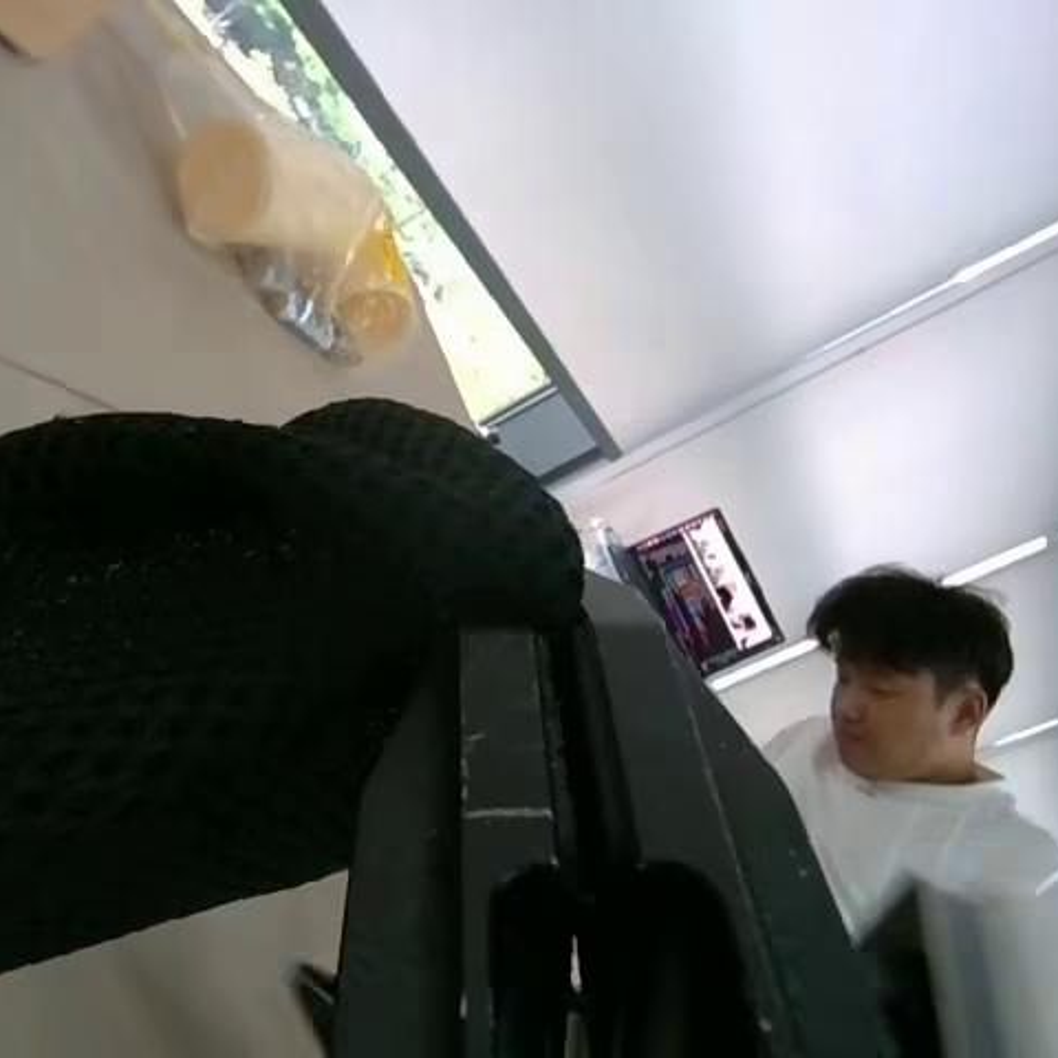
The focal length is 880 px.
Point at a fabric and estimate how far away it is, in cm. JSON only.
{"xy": [80, 677], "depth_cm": 9.9}
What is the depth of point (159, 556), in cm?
10.5
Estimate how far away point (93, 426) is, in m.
0.111
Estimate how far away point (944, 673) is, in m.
0.920
